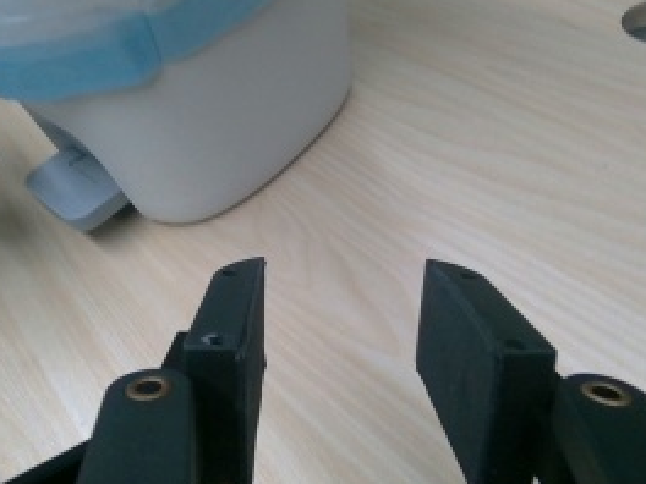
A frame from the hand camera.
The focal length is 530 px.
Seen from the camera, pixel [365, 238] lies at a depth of 11.0 in.
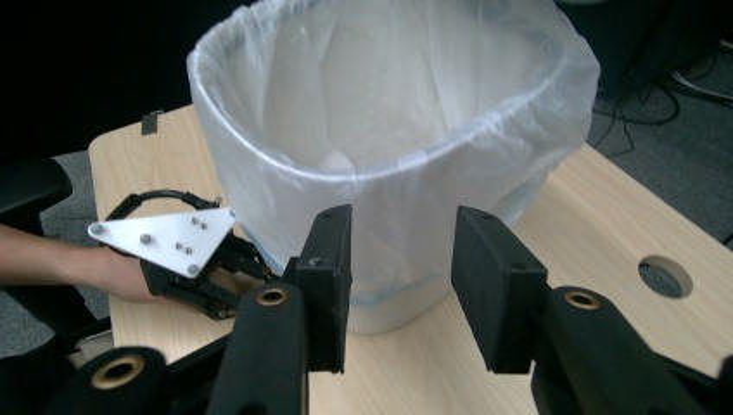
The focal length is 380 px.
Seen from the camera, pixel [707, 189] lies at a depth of 51.0 in.
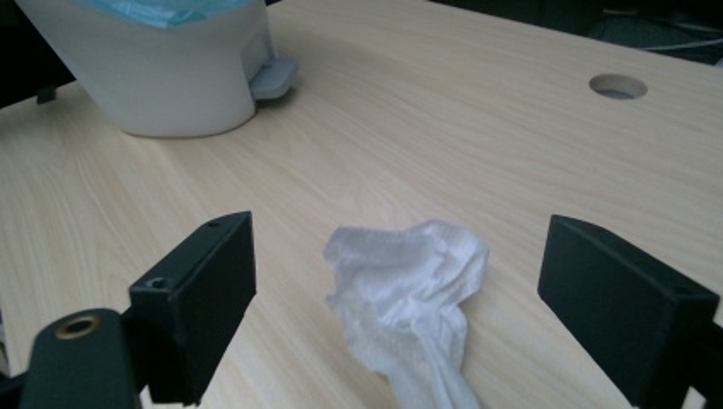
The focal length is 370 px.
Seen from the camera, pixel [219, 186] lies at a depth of 12.7 in.
